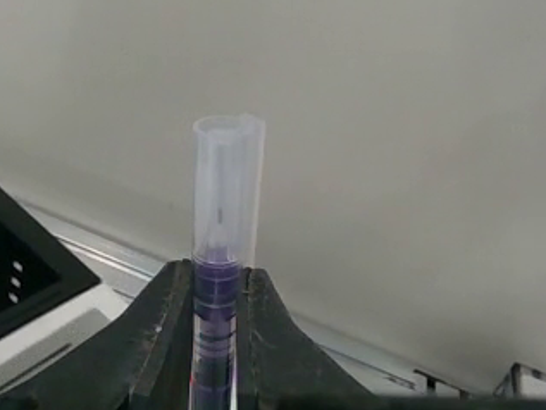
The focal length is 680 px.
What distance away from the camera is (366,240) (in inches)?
22.19

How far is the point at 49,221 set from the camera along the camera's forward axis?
0.58m

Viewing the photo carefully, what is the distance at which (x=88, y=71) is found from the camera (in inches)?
20.65

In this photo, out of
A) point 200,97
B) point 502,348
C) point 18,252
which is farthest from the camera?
point 502,348

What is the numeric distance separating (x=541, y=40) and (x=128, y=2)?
28.7 centimetres

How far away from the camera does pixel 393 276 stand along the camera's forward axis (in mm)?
579

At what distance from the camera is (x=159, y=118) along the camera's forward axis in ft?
1.76

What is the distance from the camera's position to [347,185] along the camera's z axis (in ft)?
1.76

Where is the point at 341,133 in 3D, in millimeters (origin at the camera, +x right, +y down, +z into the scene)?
(52, -54, 513)

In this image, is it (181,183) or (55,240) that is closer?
(55,240)

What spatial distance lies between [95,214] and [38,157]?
0.232 ft

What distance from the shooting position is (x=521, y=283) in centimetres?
55.8

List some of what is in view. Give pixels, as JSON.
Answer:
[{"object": "dark pen", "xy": [212, 374]}]

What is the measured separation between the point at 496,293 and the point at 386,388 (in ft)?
0.40

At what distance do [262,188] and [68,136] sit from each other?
0.17 metres

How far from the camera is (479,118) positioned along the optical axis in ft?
1.59

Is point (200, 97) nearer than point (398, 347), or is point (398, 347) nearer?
point (200, 97)

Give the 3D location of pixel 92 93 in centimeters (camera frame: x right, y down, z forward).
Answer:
(-14.6, -9.0, 53.5)
